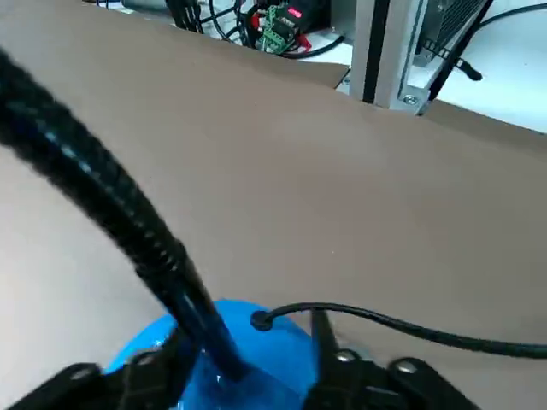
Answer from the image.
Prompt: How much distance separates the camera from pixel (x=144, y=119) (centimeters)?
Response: 31.0 centimeters

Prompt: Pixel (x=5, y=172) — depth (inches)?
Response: 11.5 inches

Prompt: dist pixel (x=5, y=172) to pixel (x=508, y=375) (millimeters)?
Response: 395 millimeters

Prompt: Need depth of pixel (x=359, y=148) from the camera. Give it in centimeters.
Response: 25.9 centimeters

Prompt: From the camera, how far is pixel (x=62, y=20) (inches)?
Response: 17.7 inches

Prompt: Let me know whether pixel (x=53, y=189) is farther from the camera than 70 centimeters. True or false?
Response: false

